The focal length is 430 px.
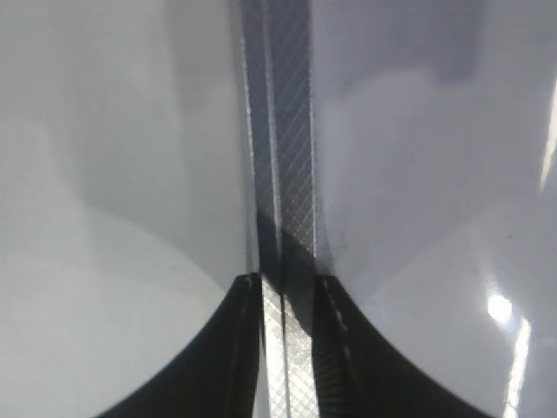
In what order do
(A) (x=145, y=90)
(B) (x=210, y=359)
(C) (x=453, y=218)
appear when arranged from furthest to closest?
1. (C) (x=453, y=218)
2. (A) (x=145, y=90)
3. (B) (x=210, y=359)

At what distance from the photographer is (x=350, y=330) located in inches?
3.45

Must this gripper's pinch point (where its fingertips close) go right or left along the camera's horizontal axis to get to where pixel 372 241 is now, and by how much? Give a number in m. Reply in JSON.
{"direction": "right", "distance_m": 0.025}

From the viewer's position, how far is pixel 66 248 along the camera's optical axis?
0.377 ft

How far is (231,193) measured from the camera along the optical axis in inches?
4.69

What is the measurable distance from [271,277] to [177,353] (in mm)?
40

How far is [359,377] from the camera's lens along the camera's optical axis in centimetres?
7.2

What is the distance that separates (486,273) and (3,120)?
0.460ft

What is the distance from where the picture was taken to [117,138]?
0.354 feet

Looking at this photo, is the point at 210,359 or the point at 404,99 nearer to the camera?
the point at 210,359

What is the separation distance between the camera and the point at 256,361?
4.06 inches

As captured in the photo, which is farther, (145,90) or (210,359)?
(145,90)

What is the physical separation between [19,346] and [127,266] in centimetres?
3.8

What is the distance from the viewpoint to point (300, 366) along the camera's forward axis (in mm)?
132

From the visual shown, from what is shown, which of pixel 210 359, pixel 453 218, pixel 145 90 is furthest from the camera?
pixel 453 218

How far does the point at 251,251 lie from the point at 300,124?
0.133 feet

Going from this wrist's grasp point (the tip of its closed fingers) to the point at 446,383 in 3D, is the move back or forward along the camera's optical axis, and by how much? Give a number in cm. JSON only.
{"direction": "forward", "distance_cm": 2.6}

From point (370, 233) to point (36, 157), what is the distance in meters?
0.090

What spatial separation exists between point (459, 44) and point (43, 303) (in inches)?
5.10

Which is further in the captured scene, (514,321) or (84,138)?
(514,321)

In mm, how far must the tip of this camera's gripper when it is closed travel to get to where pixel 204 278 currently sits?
26

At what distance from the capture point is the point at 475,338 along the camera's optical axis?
0.467 feet

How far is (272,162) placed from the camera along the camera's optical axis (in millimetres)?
111

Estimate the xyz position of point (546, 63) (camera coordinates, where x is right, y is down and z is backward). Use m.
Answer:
(0.070, -0.035, -0.113)

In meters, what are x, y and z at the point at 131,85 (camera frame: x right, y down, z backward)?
(-0.036, -0.027, -0.104)

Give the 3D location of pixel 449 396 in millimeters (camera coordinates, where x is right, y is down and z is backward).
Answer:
(26, 31, -67)

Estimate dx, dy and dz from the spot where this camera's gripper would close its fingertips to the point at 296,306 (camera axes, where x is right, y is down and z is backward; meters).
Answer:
(0.003, 0.001, -0.005)
